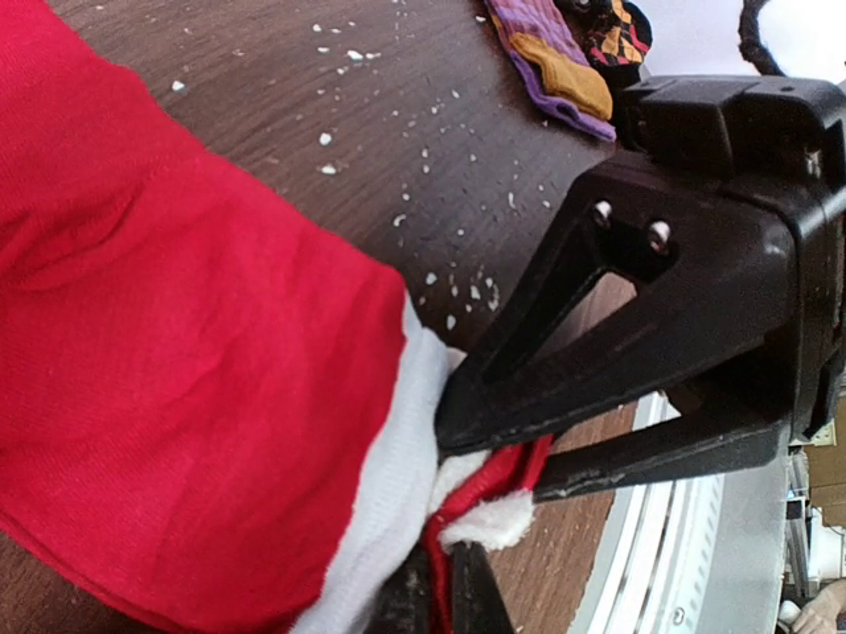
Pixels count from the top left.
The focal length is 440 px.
Question: In order to align with the red cloth at pixel column 201, row 349, should the arm translate left or right?
Answer: left

Question: Please report the up or down distance, in the wrist camera image, between the gripper's pointing line and the red cloth at pixel column 201, row 349. I need it in millimetres.
Answer: up: 55 mm

